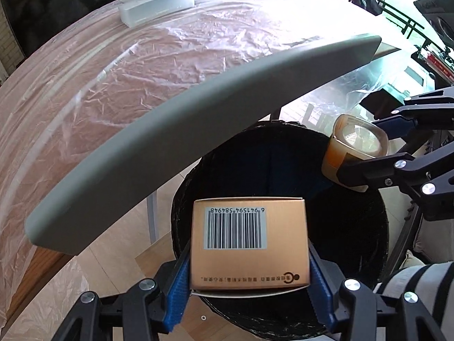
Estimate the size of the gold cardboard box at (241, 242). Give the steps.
True size ≈ 5.4 cm
Edge pixels: (191, 244), (307, 241)
Size in pixels = √((307 - 191)² + (244 - 241)²) = 116 px
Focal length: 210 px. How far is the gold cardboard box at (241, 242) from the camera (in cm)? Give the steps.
Distance = focal length × true size / size in pixels = 210 × 5.4 / 116 = 9.8 cm
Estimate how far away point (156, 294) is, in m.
0.071
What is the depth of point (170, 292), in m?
0.074
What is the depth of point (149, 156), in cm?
7.5
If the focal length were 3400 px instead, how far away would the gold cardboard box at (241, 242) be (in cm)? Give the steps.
Distance = focal length × true size / size in pixels = 3400 × 5.4 / 116 = 158.3 cm
